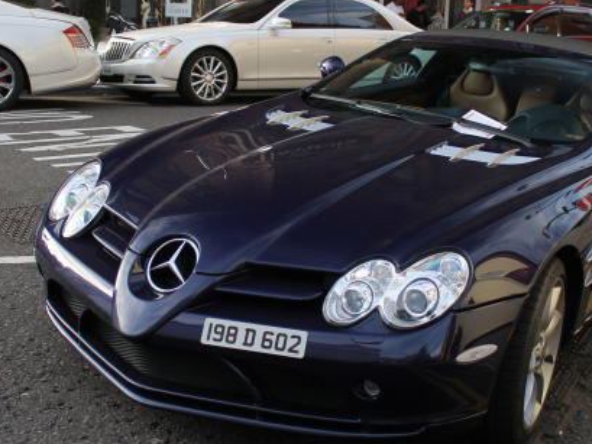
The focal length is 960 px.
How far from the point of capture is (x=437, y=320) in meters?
2.74

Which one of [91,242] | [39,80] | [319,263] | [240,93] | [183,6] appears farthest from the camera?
[183,6]

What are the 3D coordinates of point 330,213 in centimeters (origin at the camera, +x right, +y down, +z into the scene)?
(11, -3, 307)

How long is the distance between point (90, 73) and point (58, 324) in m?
8.11

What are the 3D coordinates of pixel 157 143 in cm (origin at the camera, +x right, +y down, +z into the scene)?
(-58, -32, 397)

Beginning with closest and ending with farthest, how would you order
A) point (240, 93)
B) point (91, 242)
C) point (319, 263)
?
point (319, 263)
point (91, 242)
point (240, 93)

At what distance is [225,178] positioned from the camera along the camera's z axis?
134 inches

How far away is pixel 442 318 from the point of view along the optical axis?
2740 mm

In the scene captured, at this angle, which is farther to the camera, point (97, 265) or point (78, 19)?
point (78, 19)

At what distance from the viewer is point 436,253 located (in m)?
2.85

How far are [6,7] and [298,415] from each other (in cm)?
893

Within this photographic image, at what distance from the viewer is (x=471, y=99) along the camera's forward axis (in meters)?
4.63

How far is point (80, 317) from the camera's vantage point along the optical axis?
10.6ft

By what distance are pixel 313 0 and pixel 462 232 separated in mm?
10449

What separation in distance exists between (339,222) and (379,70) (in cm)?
210

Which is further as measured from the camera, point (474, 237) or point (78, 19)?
point (78, 19)

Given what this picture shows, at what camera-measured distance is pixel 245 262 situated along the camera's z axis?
2.87 metres

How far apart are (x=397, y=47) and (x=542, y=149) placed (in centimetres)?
150

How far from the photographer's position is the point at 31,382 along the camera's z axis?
11.5 feet

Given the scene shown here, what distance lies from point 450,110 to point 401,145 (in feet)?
2.47

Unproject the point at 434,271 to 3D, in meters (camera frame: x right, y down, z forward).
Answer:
(0.41, 0.14, 2.81)

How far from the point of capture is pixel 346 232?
295 centimetres

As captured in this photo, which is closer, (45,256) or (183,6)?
(45,256)
